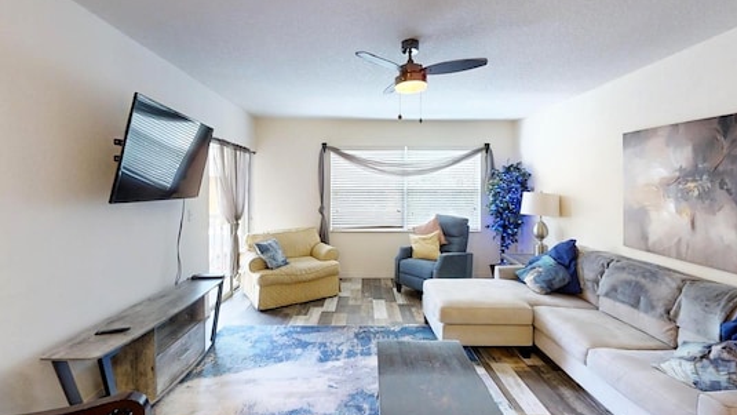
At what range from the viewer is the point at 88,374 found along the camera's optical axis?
2439mm

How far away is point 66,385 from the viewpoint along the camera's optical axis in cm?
199

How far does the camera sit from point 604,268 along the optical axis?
3419 mm

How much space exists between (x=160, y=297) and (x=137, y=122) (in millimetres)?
1391

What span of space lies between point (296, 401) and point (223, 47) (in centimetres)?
262

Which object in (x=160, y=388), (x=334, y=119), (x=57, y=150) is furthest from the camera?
(x=334, y=119)

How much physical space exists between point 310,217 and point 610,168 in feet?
13.4

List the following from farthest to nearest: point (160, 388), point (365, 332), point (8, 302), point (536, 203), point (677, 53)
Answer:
1. point (536, 203)
2. point (365, 332)
3. point (677, 53)
4. point (160, 388)
5. point (8, 302)

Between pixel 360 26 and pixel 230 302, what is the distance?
3713 millimetres

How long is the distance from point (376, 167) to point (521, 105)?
7.48 ft

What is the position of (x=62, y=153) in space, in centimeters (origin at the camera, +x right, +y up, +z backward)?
(-174, 30, -224)

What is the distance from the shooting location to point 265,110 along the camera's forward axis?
5.50 metres

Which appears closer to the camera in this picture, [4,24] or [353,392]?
[4,24]

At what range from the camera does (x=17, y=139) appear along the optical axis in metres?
1.93

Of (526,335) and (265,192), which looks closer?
(526,335)

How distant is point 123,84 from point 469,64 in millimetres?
2438

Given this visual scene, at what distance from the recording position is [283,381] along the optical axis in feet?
9.62

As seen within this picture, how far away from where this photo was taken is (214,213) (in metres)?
5.03

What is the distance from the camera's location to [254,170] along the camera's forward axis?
6191 mm

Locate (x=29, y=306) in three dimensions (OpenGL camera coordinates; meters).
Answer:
(-1.73, -0.51, -1.98)

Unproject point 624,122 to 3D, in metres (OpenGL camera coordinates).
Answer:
(2.34, 0.78, -3.68)

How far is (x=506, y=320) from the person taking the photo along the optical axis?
3373 millimetres

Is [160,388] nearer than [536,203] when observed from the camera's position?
Yes
